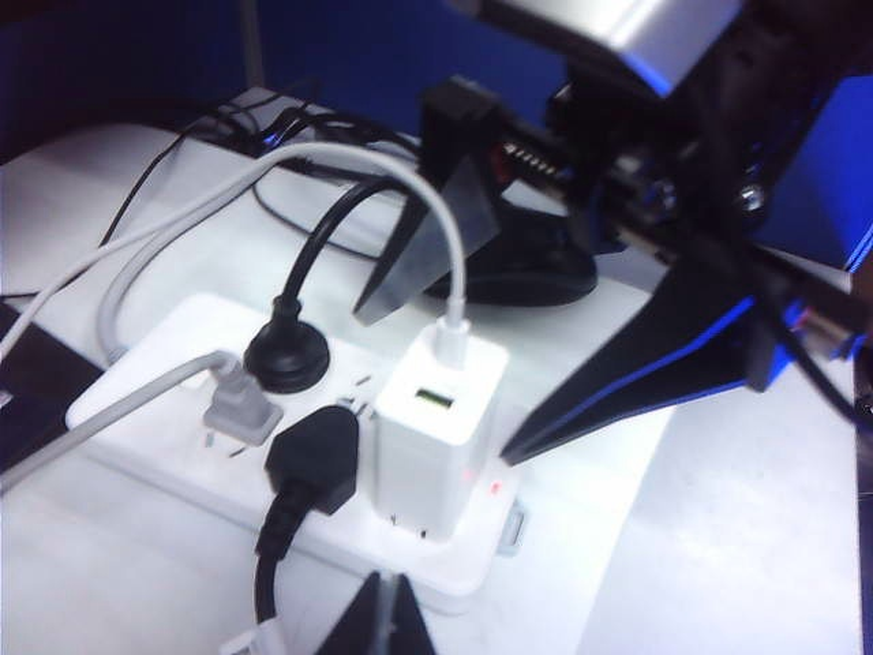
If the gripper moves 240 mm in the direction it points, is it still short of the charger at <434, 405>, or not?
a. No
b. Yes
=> a
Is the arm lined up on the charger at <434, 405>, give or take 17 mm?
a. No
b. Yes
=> a
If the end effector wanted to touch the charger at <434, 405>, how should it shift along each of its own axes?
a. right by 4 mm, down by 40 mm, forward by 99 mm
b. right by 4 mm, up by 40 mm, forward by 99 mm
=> a
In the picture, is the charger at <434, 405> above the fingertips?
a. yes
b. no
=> a
